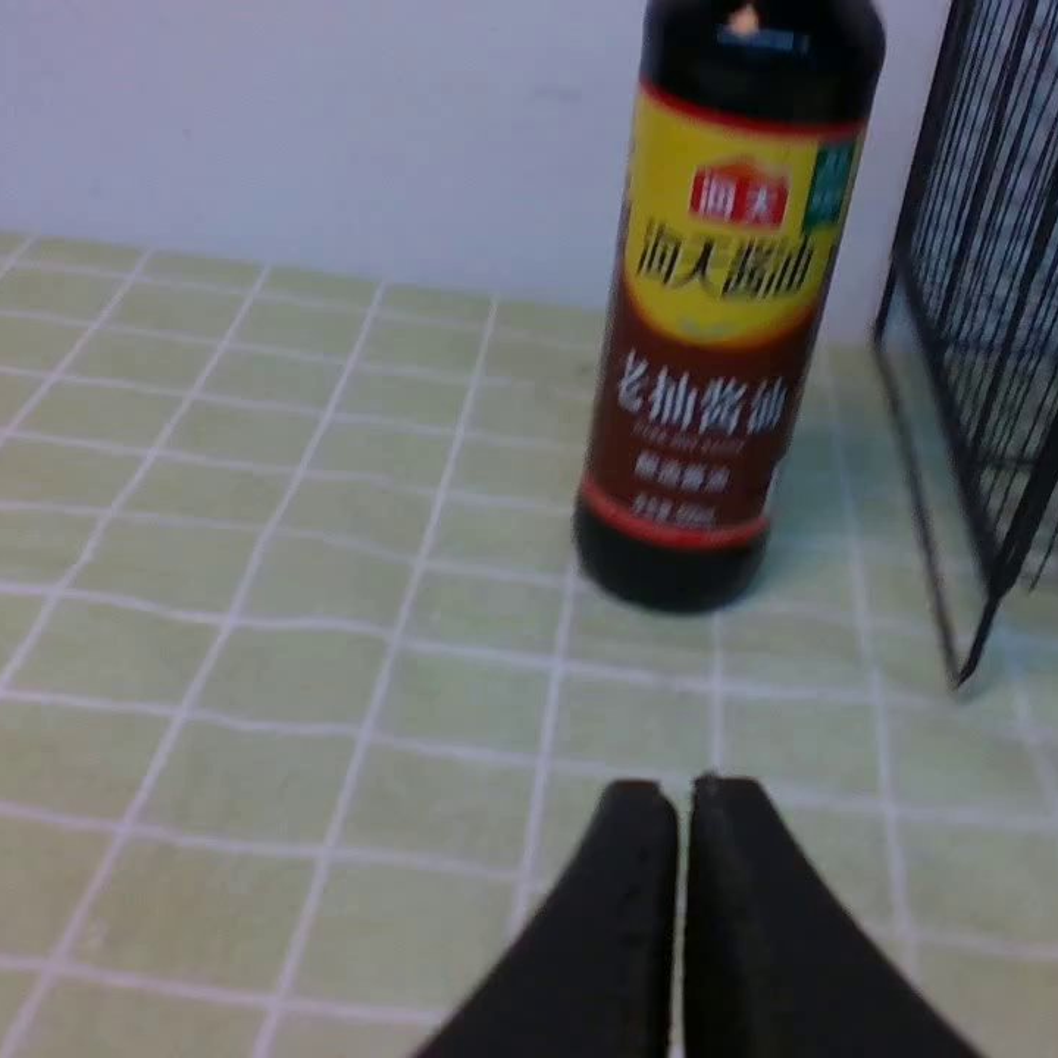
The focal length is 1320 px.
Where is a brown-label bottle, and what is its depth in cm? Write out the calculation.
Position in the image: (741, 171)
Endpoints: (616, 283), (820, 313)
Apparent size = √((820 - 616)² + (313 - 283)²) = 206 px
Real size ≈ 5.7 cm
Depth = focal length × real size / apparent size = 1320 × 5.7 / 206 = 36.5 cm
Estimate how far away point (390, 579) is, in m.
0.41
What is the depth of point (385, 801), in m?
0.34
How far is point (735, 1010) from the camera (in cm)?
8.6
